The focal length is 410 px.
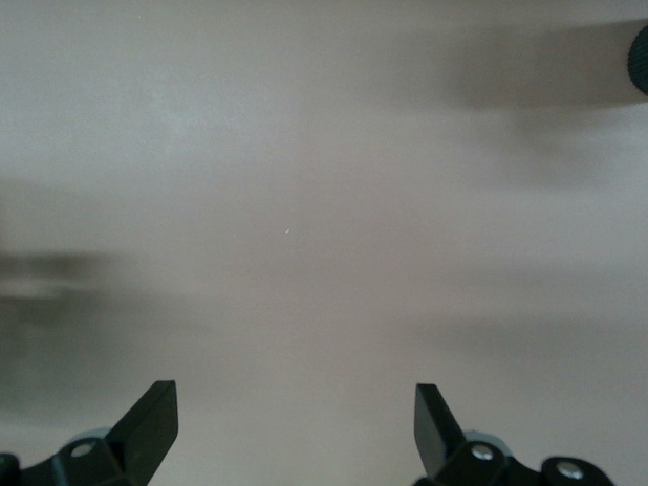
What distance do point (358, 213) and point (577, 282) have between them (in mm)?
306

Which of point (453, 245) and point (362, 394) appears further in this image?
point (362, 394)

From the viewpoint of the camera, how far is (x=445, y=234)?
1.762 feet

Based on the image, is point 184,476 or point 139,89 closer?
point 139,89

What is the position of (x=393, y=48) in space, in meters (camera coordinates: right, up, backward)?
(0.087, 0.243, -0.505)

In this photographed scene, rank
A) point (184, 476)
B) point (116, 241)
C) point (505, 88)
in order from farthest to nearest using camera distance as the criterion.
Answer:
point (184, 476) → point (116, 241) → point (505, 88)

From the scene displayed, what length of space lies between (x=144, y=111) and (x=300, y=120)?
0.211m

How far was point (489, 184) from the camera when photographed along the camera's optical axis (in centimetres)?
52.2

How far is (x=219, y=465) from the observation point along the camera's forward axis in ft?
2.042

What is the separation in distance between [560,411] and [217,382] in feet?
1.622

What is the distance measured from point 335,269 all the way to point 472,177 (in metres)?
0.217

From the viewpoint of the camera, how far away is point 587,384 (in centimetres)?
55.5

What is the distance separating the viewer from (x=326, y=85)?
518 millimetres

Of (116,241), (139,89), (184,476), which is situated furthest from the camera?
(184,476)

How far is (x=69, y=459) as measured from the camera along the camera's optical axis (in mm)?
101

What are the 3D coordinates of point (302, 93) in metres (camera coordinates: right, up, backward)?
(-0.028, 0.192, -0.522)

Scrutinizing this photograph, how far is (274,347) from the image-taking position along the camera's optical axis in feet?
1.912

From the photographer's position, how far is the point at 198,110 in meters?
0.536

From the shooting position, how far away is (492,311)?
0.549m

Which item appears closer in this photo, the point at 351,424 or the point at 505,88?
the point at 505,88

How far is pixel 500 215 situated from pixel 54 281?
0.638 m

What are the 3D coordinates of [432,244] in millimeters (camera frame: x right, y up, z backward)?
(145, -2, -541)

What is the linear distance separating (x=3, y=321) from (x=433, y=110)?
0.692 metres
